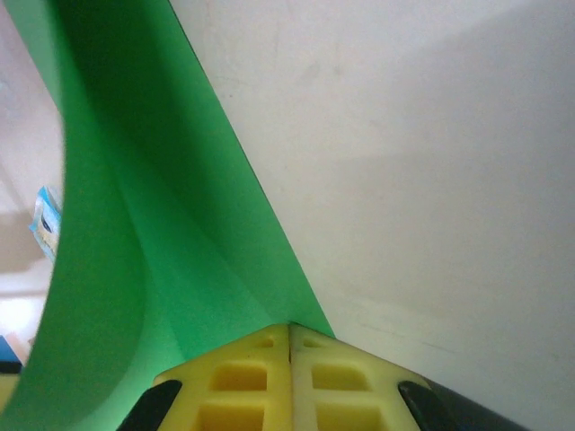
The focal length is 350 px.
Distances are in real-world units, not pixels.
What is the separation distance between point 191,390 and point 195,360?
11 millimetres

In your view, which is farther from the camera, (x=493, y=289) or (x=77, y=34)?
(x=77, y=34)

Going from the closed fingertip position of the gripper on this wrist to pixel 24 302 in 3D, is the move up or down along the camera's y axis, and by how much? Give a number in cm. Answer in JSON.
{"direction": "down", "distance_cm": 12.4}

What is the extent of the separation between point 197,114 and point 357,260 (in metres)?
0.047

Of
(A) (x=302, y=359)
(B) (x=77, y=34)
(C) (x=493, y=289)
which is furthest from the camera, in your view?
(B) (x=77, y=34)

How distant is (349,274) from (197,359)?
3.6 cm

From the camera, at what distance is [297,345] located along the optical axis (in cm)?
7.8

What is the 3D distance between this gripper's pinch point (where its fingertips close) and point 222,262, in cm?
2.9

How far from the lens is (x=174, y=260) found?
12.3 cm

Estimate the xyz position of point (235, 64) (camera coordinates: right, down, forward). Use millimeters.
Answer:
(-9, -28, 64)

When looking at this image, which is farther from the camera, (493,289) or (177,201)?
(177,201)

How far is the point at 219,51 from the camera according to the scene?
6.6cm

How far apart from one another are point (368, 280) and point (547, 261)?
0.094 feet

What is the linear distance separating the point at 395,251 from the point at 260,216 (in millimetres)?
33

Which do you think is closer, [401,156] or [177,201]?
[401,156]

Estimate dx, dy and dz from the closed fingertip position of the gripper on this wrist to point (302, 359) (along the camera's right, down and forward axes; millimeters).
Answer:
(2, -4, -22)

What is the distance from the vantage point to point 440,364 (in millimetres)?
60

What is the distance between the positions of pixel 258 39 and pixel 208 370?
6.0 centimetres

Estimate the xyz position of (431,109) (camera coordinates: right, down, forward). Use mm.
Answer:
(18, -13, 43)

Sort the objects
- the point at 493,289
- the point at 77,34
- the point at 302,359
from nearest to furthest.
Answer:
1. the point at 493,289
2. the point at 302,359
3. the point at 77,34

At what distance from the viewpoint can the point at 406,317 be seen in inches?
2.41

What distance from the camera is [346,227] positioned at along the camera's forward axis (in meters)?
0.062

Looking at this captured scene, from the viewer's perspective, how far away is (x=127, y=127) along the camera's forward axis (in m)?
0.102

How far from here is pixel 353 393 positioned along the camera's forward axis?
6.0cm

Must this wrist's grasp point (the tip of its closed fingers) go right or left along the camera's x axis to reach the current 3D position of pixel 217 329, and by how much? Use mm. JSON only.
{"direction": "left", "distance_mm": 25}

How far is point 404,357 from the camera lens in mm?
66

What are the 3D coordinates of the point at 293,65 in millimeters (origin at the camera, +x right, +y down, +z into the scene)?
(1, -23, 55)
